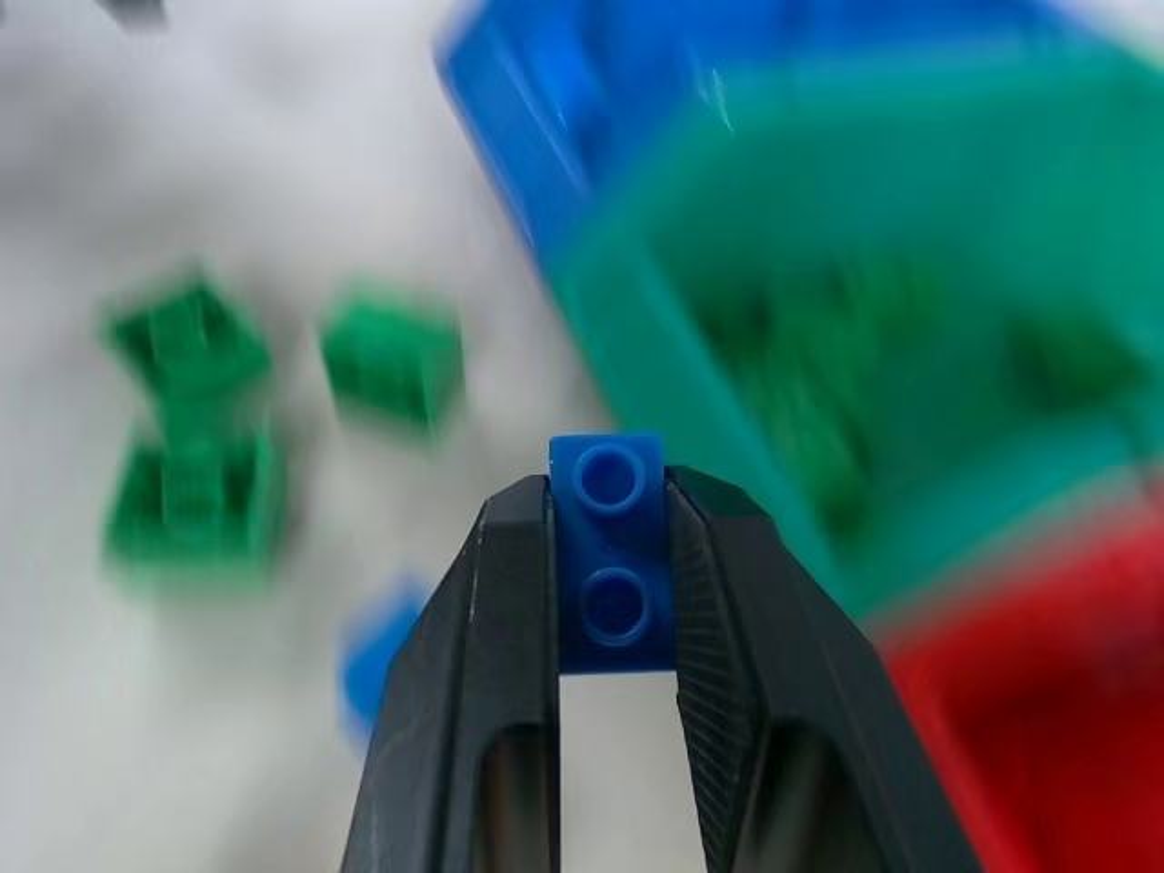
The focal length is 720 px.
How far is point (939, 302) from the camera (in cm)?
24.2
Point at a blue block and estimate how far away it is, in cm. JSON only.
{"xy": [612, 555], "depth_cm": 9.2}
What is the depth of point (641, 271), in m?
0.176
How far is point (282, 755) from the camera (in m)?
0.161
